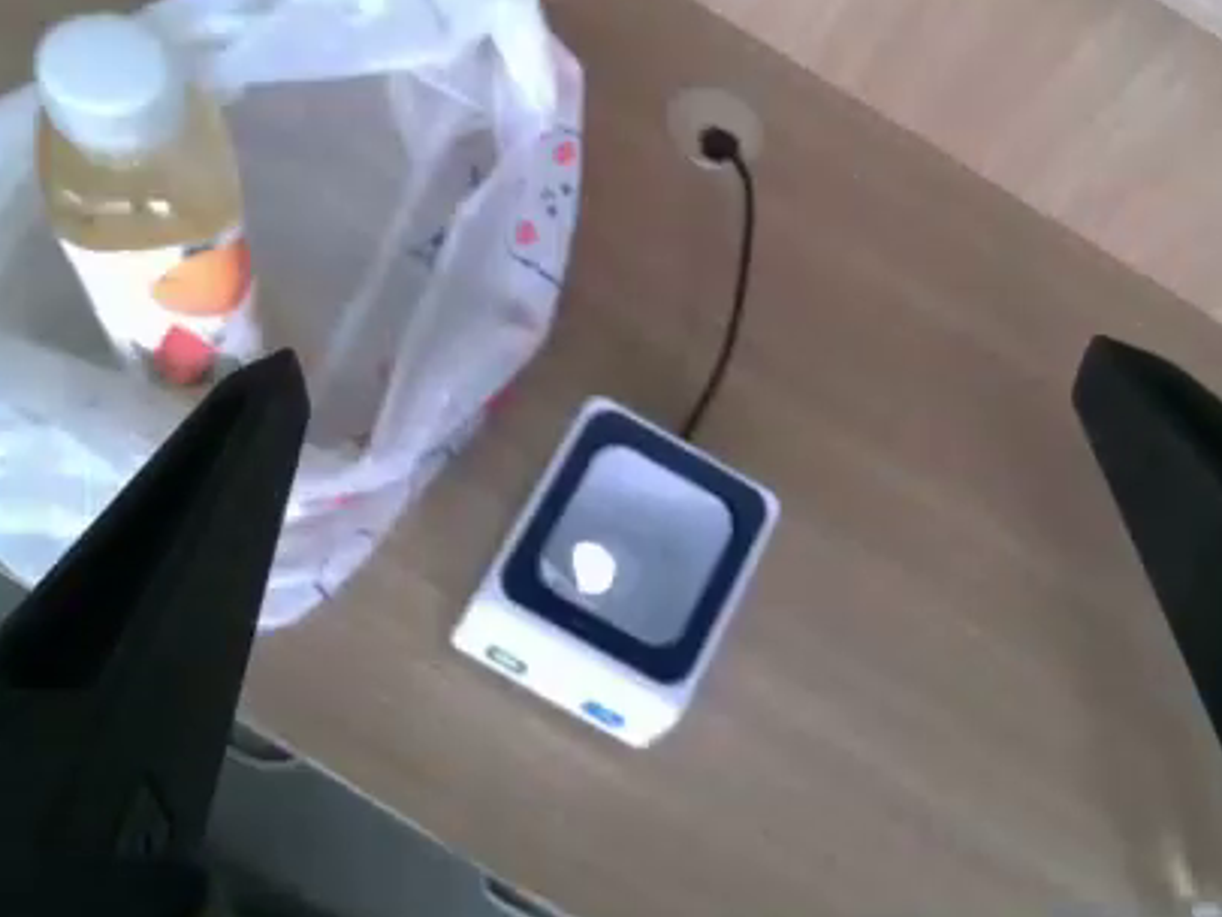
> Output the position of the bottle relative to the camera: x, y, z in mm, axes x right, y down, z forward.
(-151, -89, 307)
